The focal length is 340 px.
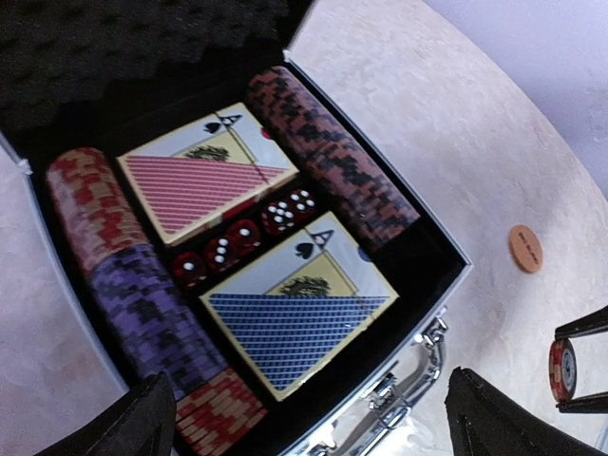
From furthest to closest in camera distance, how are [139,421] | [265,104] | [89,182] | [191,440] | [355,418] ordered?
[265,104] > [355,418] > [89,182] > [191,440] > [139,421]

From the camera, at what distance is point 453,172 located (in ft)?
0.929

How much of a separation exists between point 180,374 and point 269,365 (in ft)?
0.148

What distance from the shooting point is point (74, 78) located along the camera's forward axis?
0.139 metres

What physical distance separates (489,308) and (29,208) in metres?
0.340

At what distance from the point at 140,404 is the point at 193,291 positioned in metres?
0.093

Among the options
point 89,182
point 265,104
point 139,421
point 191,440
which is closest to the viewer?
point 139,421

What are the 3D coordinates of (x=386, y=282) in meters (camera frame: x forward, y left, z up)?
(0.188, -0.047, -0.031)

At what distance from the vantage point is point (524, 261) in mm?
261

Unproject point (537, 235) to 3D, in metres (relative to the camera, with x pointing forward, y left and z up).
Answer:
(0.288, -0.238, -0.007)

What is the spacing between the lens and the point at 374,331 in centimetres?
17.3

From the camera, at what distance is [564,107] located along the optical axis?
0.437m

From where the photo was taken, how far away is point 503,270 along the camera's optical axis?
25.3 cm

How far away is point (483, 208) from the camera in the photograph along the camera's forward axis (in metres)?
0.276

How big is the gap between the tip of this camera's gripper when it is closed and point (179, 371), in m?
0.061

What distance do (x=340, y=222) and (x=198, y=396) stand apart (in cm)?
12.2

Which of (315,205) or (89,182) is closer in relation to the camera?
(89,182)

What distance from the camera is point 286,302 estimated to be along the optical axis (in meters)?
0.167

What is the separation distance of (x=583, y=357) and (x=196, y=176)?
1.277ft

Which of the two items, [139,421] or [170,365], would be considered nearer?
[139,421]

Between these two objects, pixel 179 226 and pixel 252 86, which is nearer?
pixel 179 226

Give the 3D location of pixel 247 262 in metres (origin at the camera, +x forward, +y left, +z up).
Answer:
(0.179, 0.031, -0.019)

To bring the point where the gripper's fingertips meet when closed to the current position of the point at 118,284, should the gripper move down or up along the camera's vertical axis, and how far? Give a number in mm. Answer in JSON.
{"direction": "up", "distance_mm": 26}

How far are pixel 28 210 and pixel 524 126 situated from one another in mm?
537

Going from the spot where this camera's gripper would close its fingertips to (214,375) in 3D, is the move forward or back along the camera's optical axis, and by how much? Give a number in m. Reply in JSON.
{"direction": "forward", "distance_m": 0.034}

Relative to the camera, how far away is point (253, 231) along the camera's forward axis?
0.603 feet

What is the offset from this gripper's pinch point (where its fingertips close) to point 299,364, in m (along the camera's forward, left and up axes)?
(0.061, 0.004, -0.016)
